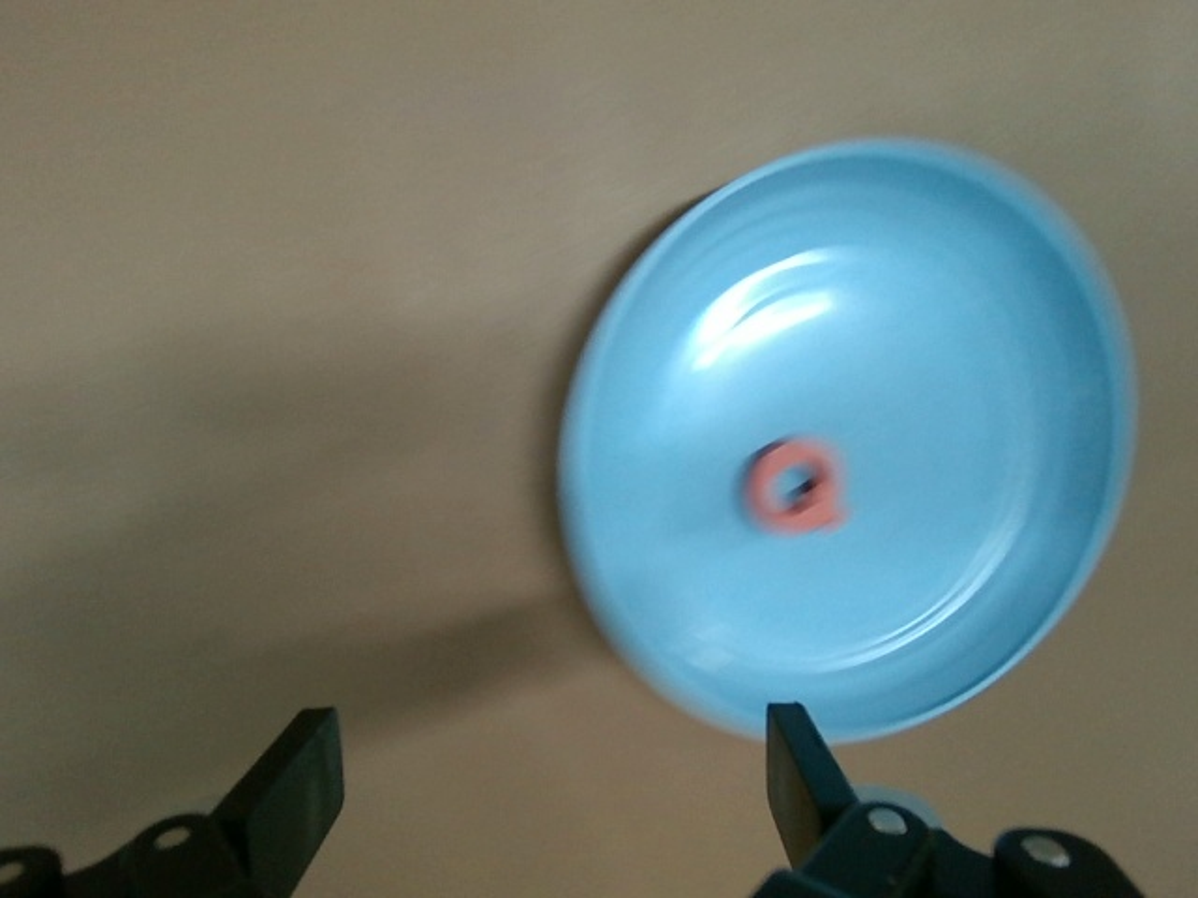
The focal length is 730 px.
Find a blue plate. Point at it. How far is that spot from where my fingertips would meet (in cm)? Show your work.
Where the fingertips would meet: pixel (555, 715), depth ≈ 16.4 cm
Blue plate: pixel (974, 246), depth ≈ 24.3 cm
Forward = object depth - fingertip depth = 24.3 - 16.4 = 7.9 cm
Right of the fingertips ≈ 13.6 cm
Down from the fingertips ≈ -12.9 cm
Distance = sqrt(forward^2 + right^2 + down^2) = sqrt(7.9^2 + 13.6^2 + (-12.9)^2) = 20.3 cm
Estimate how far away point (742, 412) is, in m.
0.24
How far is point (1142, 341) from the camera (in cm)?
27.4
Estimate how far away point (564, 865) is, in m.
0.26
